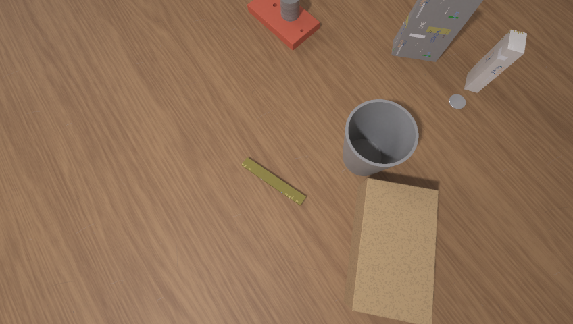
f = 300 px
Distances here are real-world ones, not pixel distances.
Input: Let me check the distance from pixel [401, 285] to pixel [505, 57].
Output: 27.6 centimeters.
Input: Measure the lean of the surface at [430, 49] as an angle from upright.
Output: 0°.
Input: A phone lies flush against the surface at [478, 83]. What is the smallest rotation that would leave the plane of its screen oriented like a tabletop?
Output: 90°.
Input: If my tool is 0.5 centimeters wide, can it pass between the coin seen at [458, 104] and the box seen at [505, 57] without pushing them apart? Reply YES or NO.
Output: YES.
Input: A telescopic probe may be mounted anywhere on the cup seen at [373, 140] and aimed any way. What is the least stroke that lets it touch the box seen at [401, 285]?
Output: 0.8 centimeters.
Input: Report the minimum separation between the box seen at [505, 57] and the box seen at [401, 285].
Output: 16.8 centimeters.
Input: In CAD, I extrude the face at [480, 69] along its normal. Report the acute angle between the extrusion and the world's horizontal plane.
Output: 0°.
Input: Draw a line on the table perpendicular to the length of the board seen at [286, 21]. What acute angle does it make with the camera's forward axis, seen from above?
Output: 47°.
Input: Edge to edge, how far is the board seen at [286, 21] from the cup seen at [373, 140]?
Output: 15.4 centimeters.
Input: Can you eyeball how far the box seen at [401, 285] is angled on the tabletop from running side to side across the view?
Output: 79°.
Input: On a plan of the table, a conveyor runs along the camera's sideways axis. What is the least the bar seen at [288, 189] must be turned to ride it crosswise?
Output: 52°.
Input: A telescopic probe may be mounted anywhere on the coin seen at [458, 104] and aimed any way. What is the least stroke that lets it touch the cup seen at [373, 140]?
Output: 11.4 centimeters.
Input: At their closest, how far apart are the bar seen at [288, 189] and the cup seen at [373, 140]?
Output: 6.3 centimeters.
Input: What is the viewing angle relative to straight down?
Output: 16°.
